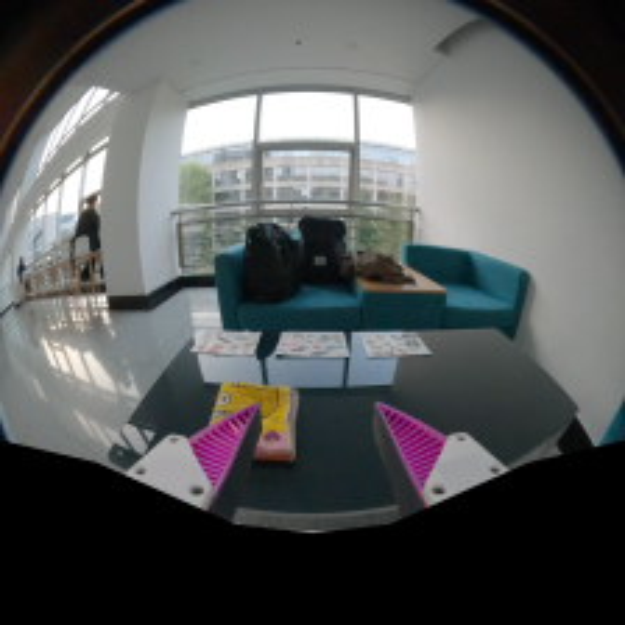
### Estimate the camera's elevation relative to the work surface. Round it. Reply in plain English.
The lens's height over the work surface is 15 inches.

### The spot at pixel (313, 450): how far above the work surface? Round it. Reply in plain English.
Measured up from the work surface, the spot at pixel (313, 450) is at 0 inches.

